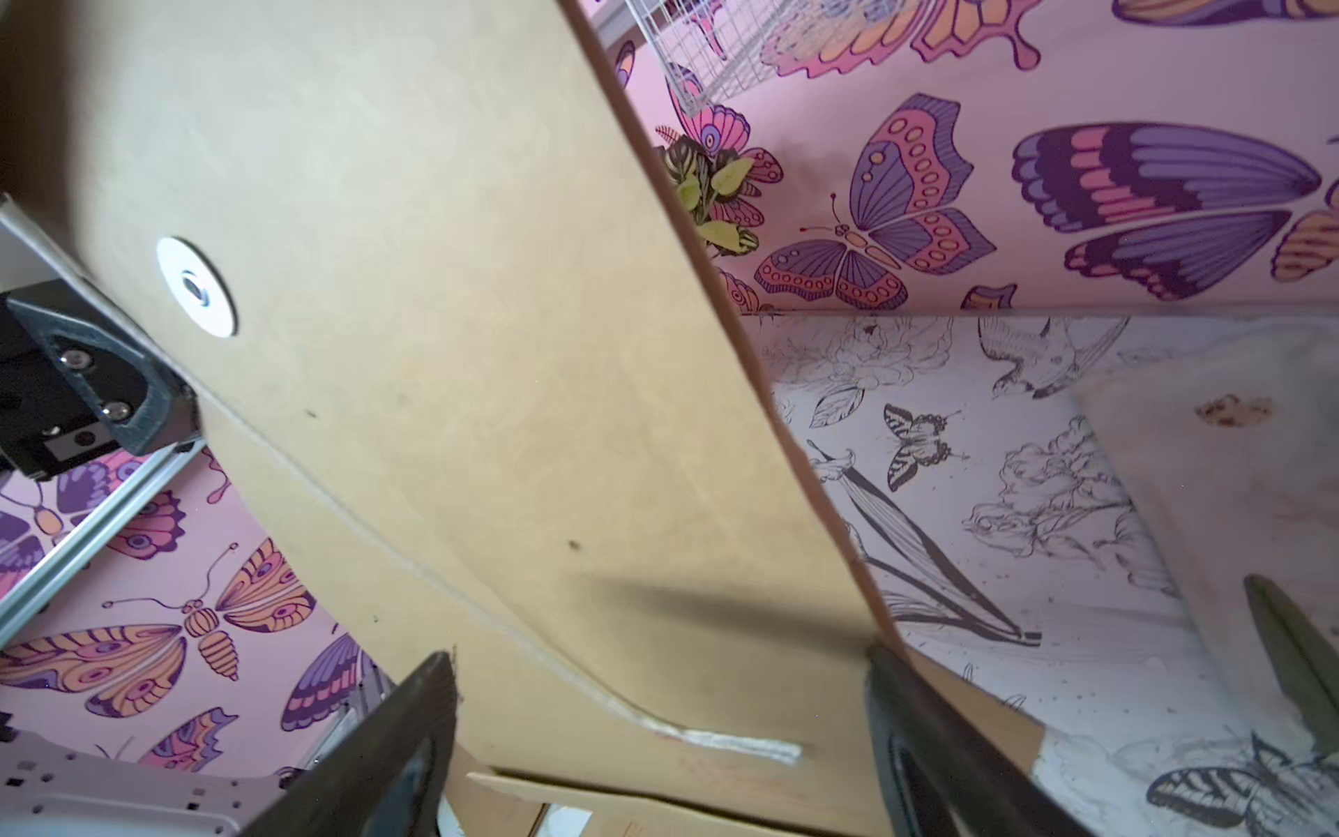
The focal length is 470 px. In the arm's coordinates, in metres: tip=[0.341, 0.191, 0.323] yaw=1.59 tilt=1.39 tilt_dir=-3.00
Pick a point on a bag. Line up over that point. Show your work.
Bag: pixel (435, 361)
Where the gripper would land: below the image
Error right in the image ≈ -0.019 m
Error up in the image ≈ 0.045 m
Image right, in the arm's axes = (cos(yaw), sin(yaw)) = (cos(1.59), sin(1.59)) = (-0.019, 1.000)
Image up, in the arm's axes = (-sin(yaw), cos(yaw)) = (-1.000, -0.019)
Move = error right * image right + error up * image up = -0.019 * (-0.019, 1.000) + 0.045 * (-1.000, -0.019) = (-0.045, -0.020) m
New position = tip + move = (0.341, 0.191) + (-0.045, -0.020) = (0.296, 0.171) m
Length of the move = sqrt((-0.045)^2 + (-0.020)^2) = 0.049 m
Already lined up (within 0.02 m)? 0.049 >= 0.02, so no
